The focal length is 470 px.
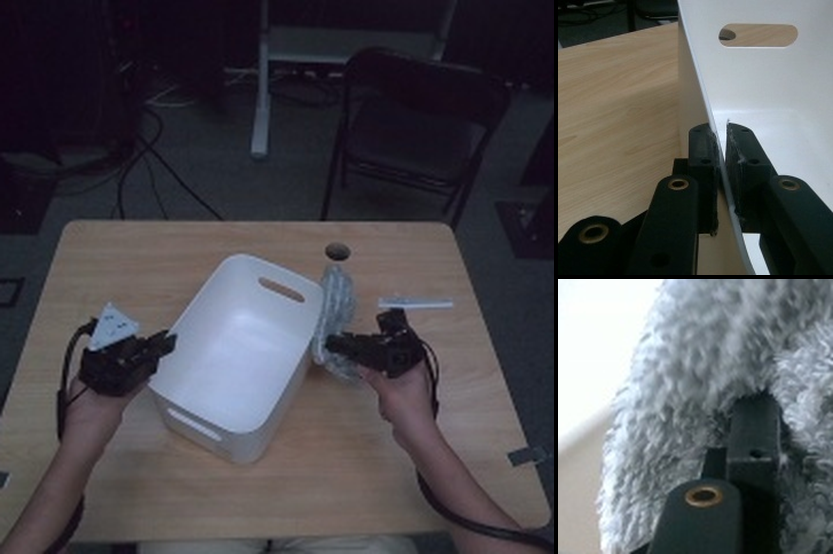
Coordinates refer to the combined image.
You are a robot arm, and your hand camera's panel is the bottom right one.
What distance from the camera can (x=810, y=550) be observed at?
0.084 metres

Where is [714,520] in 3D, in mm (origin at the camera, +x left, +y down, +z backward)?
(-3, 15, -67)

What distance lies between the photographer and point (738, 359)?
93 millimetres

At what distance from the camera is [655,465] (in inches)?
3.97

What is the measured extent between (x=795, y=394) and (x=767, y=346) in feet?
0.038

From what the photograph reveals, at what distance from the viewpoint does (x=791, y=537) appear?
0.085 m

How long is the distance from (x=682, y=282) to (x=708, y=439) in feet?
0.106

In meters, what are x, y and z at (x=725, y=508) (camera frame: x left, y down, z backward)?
(-0.005, 0.013, -0.069)

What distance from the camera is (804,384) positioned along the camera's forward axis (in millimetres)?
88

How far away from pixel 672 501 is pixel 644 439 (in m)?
0.029

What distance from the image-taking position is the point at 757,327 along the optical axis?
0.297ft

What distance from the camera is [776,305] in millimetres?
89

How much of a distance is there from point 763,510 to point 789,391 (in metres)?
0.026

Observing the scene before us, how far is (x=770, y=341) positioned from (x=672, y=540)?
0.150 ft

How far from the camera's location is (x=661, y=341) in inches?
3.70

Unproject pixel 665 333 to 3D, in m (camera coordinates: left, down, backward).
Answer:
(0.006, -0.017, -0.094)

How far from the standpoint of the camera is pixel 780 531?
0.086 meters

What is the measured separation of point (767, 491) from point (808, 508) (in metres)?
0.015
